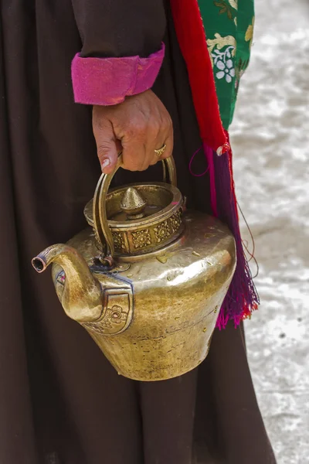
For a two-finger grasp, how wide is the brass teapot? A rough figure will do.
=> Close to 22 centimeters.
Can the hand, opened 3 centimeters, get around the teapot spout? Write 1 for yes and 0 for no.
=> 0
In the real world, how wide is the teapot lid at (x=138, y=215)? A rough figure will do.
=> Close to 12 centimeters.
